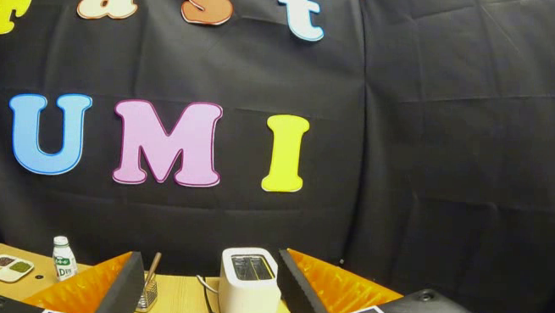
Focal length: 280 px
The z-distance from the camera to the point at column 47, row 272 is 536 millimetres.
The depth of the point at column 98, row 131 is 783 millimetres.
The point at column 411, row 92 sits 980 millimetres from the camera.
Measured in 3D, the distance from the point at column 98, row 131 to the point at column 177, row 27 is 530 millimetres.
Of the point at column 330, row 285 and the point at column 177, row 27, the one nearer the lens is the point at column 330, row 285.
When the point at column 288, row 53 and the point at column 91, row 58 are compared by distance to the camera, the closer is the point at column 91, row 58.
